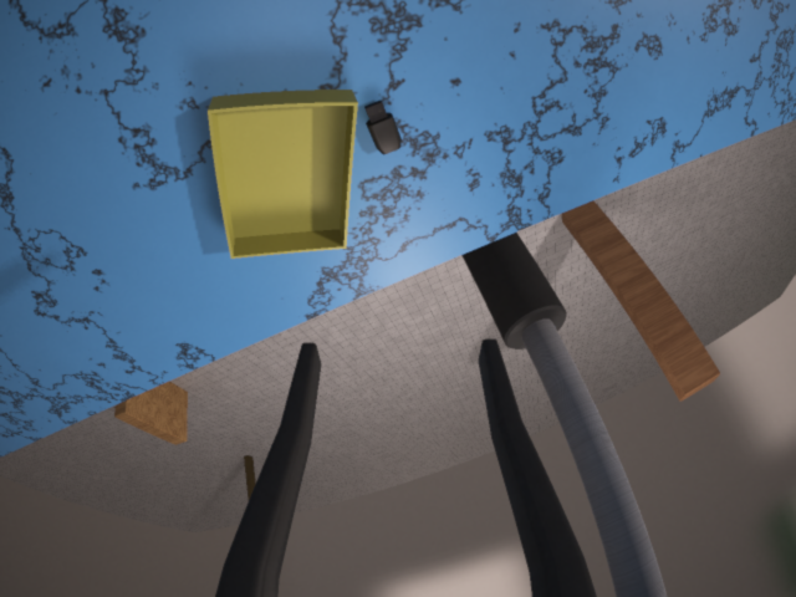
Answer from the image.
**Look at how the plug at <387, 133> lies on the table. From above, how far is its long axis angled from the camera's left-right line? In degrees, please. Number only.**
72

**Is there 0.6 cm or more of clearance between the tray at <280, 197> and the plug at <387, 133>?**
yes

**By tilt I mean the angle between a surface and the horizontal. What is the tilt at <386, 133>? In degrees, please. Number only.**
0

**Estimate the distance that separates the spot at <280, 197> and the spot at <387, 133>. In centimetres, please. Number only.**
9.1

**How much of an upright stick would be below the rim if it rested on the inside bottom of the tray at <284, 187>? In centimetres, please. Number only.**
2.1

